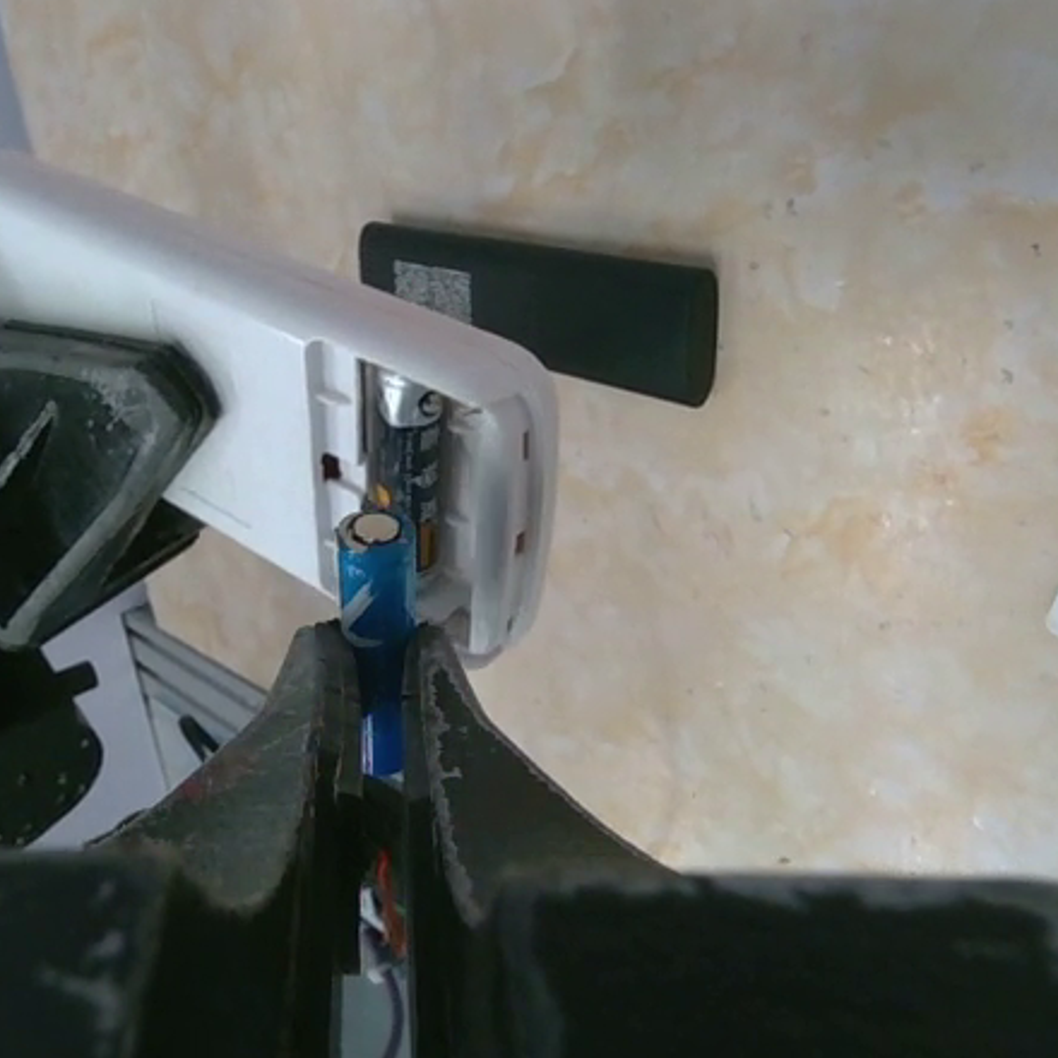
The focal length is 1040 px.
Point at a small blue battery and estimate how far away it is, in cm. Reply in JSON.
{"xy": [378, 556], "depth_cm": 13.0}
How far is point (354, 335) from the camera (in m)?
0.15
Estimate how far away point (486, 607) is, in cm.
15.7
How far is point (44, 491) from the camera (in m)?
0.20
